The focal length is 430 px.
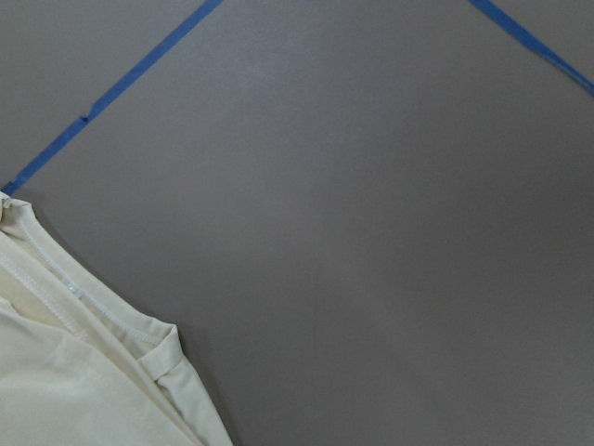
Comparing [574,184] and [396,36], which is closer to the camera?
[574,184]

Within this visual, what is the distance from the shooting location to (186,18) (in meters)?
0.331

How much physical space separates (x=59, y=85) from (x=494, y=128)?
324 millimetres

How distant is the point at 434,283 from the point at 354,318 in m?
0.055

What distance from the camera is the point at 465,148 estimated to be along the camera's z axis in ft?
0.928

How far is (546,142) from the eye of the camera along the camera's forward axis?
0.905 ft

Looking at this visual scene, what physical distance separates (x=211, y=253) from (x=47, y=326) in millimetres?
120

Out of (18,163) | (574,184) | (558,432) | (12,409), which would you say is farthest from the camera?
(18,163)

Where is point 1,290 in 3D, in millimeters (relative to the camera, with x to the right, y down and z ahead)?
(-216, 50, 312)

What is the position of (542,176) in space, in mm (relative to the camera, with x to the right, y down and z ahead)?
(155, -29, 273)

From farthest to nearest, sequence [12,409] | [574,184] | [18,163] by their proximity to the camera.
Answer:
[18,163]
[12,409]
[574,184]

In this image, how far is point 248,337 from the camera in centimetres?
28.2

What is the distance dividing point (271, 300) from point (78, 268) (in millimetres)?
142

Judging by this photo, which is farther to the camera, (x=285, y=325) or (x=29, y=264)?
(x=29, y=264)

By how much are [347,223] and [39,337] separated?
0.225 meters

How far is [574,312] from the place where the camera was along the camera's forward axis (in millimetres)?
257

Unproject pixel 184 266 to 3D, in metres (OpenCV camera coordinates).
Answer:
(-0.079, 0.031, 0.297)

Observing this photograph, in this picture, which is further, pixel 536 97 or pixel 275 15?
pixel 275 15

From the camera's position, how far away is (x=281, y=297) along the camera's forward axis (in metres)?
0.283

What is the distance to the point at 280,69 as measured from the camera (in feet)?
1.024

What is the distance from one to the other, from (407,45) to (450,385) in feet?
0.742

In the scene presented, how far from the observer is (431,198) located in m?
0.281

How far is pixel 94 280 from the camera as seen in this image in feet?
0.994
